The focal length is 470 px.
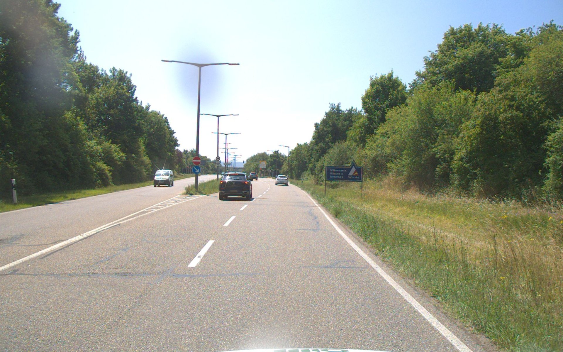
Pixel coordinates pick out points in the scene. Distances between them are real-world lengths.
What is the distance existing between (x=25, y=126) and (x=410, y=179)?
86.9 ft

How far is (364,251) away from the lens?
9.45 metres

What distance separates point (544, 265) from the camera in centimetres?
636

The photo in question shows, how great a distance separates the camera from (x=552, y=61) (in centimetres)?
2420

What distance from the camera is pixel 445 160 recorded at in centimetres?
3114

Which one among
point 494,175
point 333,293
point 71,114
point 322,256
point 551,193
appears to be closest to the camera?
point 333,293

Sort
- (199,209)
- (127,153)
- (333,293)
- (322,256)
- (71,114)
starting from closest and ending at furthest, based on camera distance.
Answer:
1. (333,293)
2. (322,256)
3. (199,209)
4. (71,114)
5. (127,153)

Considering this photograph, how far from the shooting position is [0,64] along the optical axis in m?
28.6

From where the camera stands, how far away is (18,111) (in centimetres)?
2769

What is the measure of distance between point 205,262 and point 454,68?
3751 centimetres

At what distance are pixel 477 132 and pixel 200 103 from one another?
18.6 m

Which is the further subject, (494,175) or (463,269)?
(494,175)

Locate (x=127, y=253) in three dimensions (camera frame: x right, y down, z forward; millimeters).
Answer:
(-2989, 1445, 8927)

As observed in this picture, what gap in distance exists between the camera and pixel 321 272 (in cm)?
752

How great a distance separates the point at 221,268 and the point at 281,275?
1.07m

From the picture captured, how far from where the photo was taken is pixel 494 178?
25.7 metres

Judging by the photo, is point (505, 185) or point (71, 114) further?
point (71, 114)

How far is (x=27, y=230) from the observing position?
12628 millimetres

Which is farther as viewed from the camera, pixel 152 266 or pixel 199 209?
pixel 199 209

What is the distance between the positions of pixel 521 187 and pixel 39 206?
23666mm

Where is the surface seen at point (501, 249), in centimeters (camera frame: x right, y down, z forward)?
(347, 117, 763)

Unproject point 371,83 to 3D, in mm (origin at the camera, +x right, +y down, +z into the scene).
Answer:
(9765, -9735, 53817)

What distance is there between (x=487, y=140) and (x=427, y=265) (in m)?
20.9
